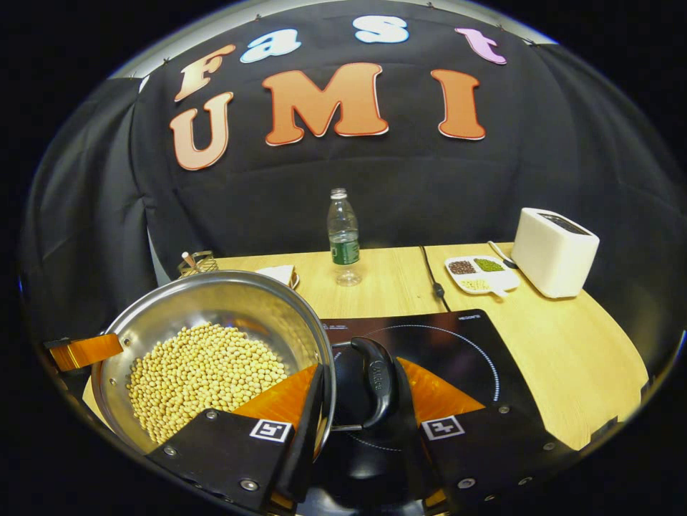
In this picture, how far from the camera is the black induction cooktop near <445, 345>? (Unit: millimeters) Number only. 245
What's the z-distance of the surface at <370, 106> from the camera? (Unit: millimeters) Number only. 494
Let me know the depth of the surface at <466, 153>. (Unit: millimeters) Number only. 530
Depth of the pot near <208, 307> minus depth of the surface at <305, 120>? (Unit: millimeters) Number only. -298
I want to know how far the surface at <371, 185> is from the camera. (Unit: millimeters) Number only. 616
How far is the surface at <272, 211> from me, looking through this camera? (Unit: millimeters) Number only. 676
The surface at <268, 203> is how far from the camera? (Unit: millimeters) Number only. 663
